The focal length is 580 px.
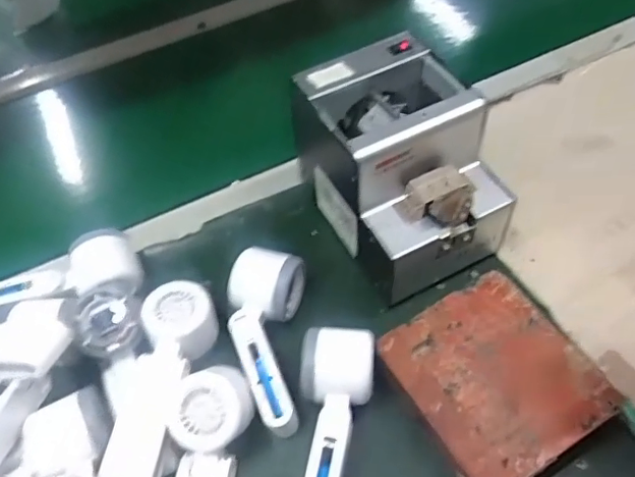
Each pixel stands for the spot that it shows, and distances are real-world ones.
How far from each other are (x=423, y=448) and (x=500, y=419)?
0.066 metres

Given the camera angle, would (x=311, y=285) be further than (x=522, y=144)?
No

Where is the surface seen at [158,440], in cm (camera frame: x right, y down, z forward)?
(-11.6, 14.8, 42.3)

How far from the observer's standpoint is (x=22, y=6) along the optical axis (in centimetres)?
84.9

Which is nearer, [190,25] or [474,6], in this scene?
[190,25]

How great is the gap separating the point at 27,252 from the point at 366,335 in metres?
0.803

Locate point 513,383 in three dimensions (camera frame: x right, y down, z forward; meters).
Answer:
(0.147, 0.109, 0.434)

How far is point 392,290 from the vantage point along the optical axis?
20.73 inches

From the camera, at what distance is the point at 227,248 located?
0.564 meters

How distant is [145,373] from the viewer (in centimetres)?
46.4

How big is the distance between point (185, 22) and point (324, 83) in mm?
405

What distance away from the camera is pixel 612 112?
0.660 meters

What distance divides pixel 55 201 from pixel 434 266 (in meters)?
0.752

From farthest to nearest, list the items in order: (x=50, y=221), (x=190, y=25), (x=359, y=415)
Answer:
(x=50, y=221)
(x=190, y=25)
(x=359, y=415)

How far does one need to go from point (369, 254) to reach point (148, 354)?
21.4 centimetres

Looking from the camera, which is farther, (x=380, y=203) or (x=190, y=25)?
(x=190, y=25)

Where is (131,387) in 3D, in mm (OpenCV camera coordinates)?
(-150, 121, 468)

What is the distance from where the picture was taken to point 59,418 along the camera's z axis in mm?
441

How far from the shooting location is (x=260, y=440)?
0.461m

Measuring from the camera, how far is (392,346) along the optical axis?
1.516 feet

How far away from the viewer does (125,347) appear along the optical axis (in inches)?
18.52

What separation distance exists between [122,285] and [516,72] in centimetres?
50.8

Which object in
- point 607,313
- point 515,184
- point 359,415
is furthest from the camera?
point 515,184
